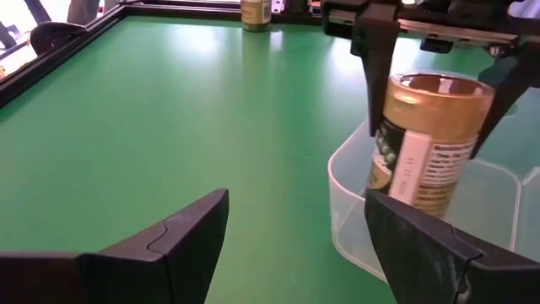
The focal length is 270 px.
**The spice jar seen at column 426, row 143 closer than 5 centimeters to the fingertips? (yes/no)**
No.

